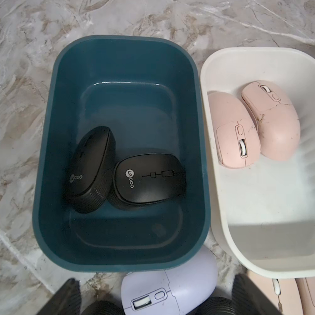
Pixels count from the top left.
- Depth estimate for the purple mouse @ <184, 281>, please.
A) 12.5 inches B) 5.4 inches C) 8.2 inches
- C
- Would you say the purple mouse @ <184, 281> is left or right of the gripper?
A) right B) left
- A
